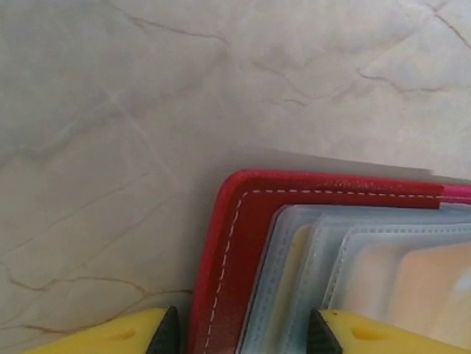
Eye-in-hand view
Q1. sideways and vertical correction to aim the gripper at the stitched red cover located at (249, 199)? A rough figure will do.
A1. The move is 0 inches to the right and 1 inch up.

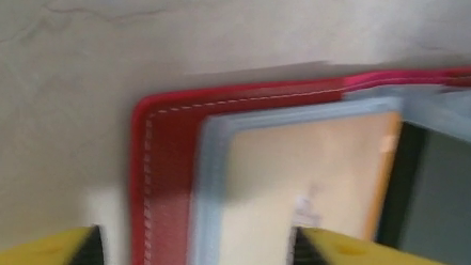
Q2. sideways and vertical correction to aim the gripper at the stitched red cover located at (166, 119)? A rough figure will do.
A2. The move is 0 inches to the left and 1 inch up.

